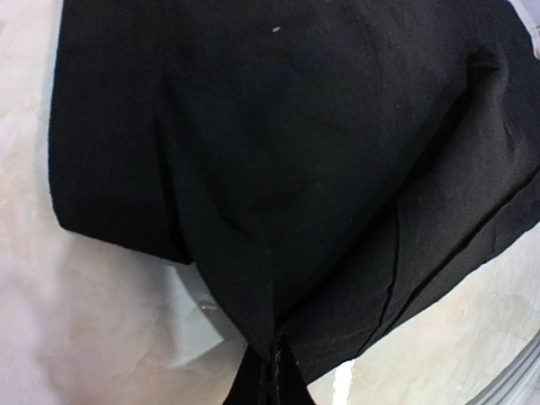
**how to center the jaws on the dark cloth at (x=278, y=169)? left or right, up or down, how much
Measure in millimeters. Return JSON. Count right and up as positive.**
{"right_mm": 3, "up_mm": 54}

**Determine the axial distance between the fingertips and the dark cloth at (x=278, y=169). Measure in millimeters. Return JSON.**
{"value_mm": 31}

